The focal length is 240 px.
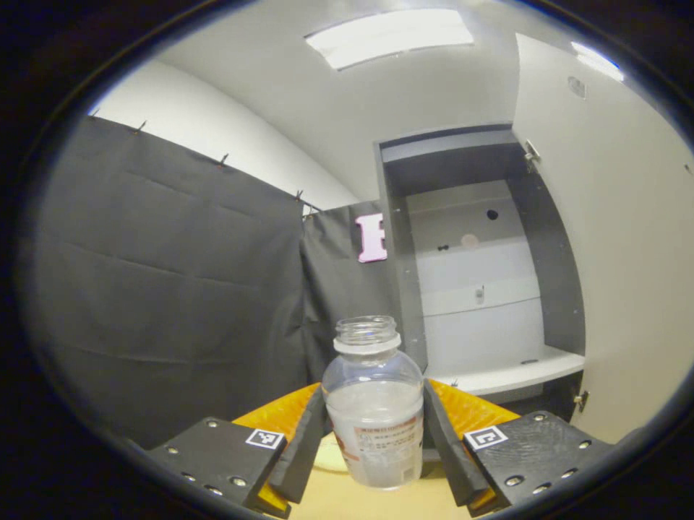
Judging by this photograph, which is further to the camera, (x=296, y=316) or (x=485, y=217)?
(x=296, y=316)

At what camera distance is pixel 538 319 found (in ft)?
1.432

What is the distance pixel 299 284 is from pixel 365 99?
163.7 centimetres

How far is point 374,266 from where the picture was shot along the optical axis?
1107 millimetres

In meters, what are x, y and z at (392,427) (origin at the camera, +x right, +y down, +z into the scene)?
(0.020, 0.099, 0.089)

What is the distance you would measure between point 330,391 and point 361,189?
9.484 ft

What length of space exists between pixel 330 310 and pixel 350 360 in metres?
0.938

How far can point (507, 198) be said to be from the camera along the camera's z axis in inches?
21.29

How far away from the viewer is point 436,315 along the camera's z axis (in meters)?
0.583

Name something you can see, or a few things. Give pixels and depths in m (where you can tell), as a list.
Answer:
- worktop (348, 497)
- bottle (374, 404): 0.096 m
- cabinet door (637, 253)

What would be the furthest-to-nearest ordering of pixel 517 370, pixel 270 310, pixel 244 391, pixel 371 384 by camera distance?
pixel 270 310 > pixel 244 391 > pixel 517 370 > pixel 371 384

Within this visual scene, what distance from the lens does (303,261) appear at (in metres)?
1.202

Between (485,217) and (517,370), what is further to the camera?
(485,217)

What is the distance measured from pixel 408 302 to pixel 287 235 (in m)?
0.914

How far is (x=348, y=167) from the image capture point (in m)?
2.323

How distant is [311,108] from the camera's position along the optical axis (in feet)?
4.913

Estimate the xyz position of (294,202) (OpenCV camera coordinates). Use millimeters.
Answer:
(-320, -388, 1324)

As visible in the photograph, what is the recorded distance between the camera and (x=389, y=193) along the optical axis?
1.498 feet
